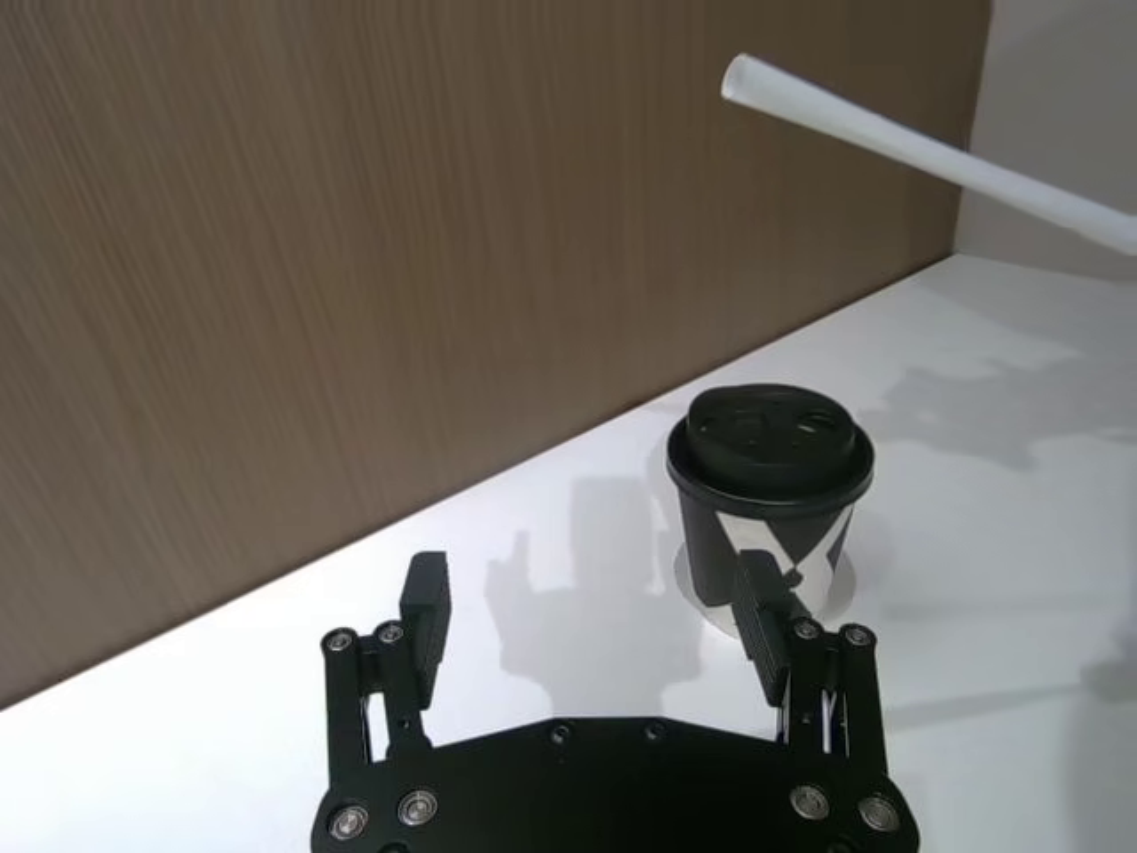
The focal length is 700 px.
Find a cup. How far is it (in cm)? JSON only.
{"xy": [768, 461], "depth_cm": 27.6}
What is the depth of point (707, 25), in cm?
45.1
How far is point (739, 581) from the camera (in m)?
0.174
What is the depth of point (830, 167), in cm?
58.4
